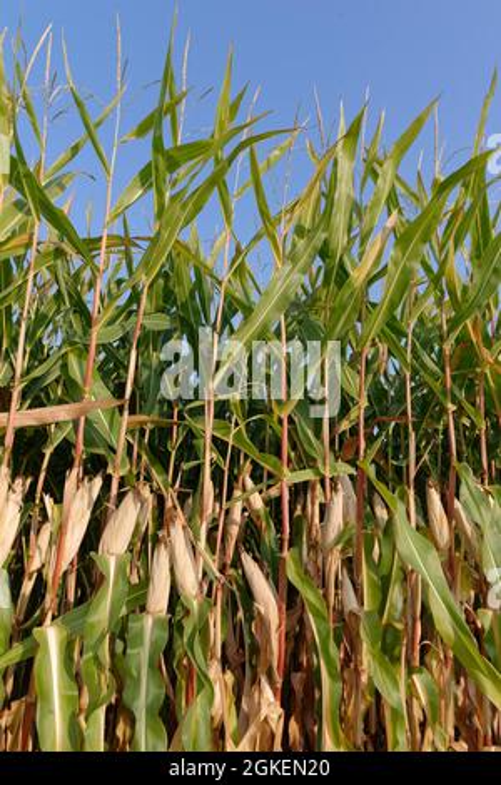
Prompt: Could you tell me the width of the green corn leaf at column 146, row 680? [cm] Return JSON.
Response: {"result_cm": 7}

Prompt: Tell me the actual length of the dried husk at column 264, row 610. [cm] Return JSON.
Response: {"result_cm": 25}

Prompt: how far between the green corn leaf at column 146, row 680 and the dried husk at column 264, row 610
[cm] Return JSON.
Response: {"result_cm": 28}

